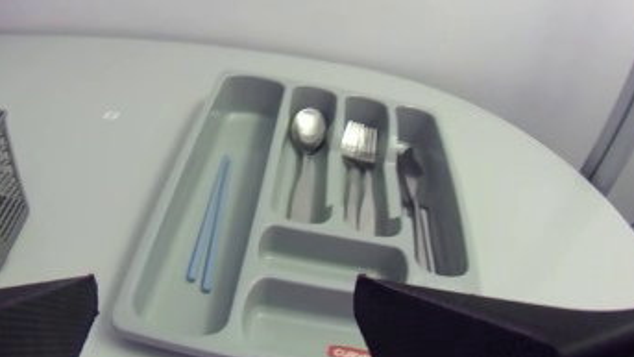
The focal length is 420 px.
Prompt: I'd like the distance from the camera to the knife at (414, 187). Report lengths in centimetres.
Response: The knife at (414, 187) has a depth from the camera of 48.5 centimeters.

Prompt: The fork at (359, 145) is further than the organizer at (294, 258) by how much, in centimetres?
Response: The front-to-back separation from the organizer at (294, 258) back to the fork at (359, 145) is 15.6 centimeters.

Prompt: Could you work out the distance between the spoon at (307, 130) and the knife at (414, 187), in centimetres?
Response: Between the spoon at (307, 130) and the knife at (414, 187), the distance is 14.4 centimeters.

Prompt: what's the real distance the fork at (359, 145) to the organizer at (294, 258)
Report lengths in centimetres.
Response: The real-world distance between the fork at (359, 145) and the organizer at (294, 258) is approximately 20.3 centimeters.

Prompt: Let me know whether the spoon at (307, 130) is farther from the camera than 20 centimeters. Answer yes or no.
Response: Yes

